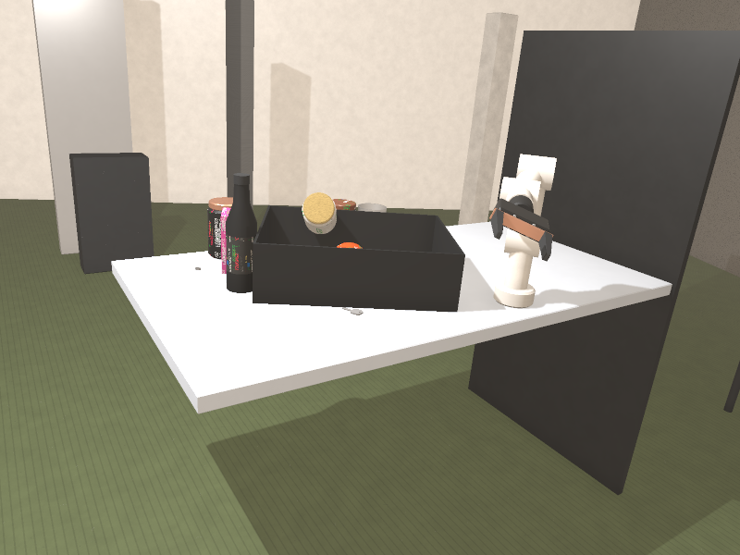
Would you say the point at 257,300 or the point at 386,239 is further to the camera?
the point at 386,239

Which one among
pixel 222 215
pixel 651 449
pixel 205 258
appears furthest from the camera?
pixel 651 449

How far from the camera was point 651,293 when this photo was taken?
1.378 m

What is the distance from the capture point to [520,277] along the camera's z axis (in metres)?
1.181

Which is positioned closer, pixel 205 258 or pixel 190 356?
pixel 190 356

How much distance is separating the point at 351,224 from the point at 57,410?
45.36 inches

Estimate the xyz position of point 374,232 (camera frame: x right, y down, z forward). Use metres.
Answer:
(0.010, -0.107, 1.384)

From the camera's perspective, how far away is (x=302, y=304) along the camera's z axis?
1.118 metres

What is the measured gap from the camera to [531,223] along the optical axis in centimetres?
93.4

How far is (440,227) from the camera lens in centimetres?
131.9

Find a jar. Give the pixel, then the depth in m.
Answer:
(319, 213), 1.236 m

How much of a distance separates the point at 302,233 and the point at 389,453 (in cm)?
75.2

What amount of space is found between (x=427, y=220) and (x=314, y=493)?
0.782 meters

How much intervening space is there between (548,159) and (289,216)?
59.1 cm

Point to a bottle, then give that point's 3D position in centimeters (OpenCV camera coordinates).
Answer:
(240, 238), at (-24.9, -7.5, 111.2)

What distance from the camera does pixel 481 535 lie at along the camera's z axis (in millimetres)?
1448

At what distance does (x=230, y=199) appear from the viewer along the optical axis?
1336mm

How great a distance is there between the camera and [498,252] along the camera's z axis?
1.556m

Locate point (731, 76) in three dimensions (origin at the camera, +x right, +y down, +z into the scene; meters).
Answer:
(0.778, -0.433, 1.248)
